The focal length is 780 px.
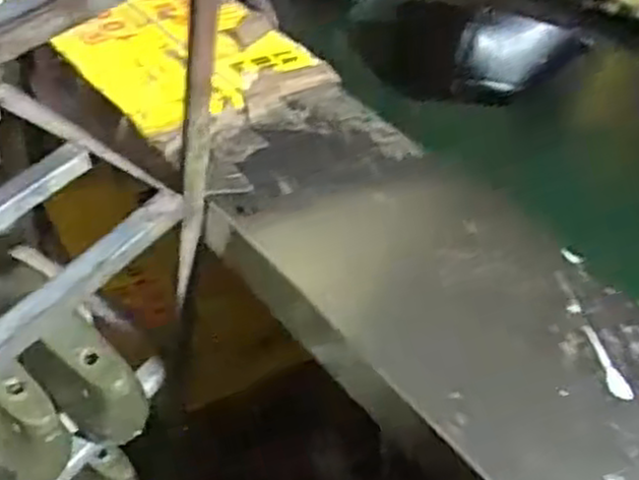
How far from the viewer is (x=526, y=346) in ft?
1.857

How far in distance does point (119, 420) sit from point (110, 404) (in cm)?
2.3

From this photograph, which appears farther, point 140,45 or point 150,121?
point 140,45

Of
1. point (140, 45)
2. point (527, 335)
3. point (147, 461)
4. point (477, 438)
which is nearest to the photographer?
point (477, 438)

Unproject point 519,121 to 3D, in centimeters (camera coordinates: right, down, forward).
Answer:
(28.0, -17.1, 116.5)

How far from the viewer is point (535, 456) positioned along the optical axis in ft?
1.663

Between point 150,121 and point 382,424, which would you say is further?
point 150,121

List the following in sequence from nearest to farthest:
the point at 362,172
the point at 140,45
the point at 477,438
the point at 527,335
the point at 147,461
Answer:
the point at 477,438
the point at 527,335
the point at 362,172
the point at 140,45
the point at 147,461

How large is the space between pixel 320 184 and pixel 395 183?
0.062 meters

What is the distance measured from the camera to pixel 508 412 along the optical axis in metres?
0.518

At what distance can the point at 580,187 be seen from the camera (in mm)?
1124

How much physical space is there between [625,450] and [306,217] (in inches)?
10.80

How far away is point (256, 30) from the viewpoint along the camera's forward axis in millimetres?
836

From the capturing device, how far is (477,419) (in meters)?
0.514

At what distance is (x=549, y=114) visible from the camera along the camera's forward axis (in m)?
1.134

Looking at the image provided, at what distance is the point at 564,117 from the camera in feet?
3.606

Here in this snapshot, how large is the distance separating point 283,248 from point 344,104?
207 millimetres

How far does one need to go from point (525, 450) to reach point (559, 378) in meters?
0.071

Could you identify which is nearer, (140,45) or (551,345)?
(551,345)

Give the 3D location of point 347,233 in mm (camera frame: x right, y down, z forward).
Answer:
(20, -6, 627)

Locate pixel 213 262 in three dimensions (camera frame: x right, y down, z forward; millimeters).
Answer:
(-91, 19, 654)

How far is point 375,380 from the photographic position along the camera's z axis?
1.801 feet

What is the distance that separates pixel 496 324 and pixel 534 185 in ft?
2.304
